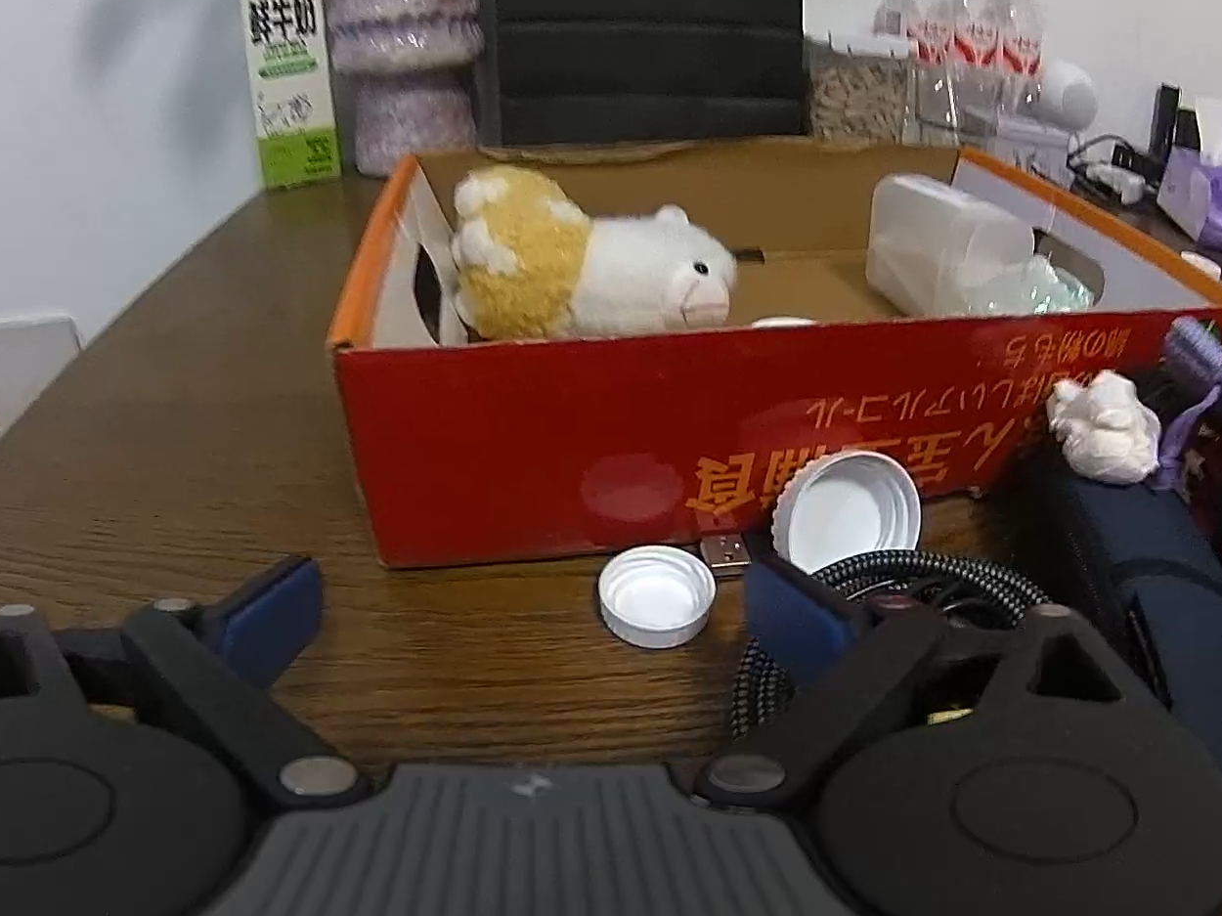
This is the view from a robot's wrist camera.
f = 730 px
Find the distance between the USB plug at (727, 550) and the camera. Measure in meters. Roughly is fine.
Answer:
0.20
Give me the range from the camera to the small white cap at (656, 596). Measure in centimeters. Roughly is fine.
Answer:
18
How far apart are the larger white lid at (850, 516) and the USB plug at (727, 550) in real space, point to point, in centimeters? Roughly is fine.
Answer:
4
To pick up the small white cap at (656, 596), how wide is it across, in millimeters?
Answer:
31
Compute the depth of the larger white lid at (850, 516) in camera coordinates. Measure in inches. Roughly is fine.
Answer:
7
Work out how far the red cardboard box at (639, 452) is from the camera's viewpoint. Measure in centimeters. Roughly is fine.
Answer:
19
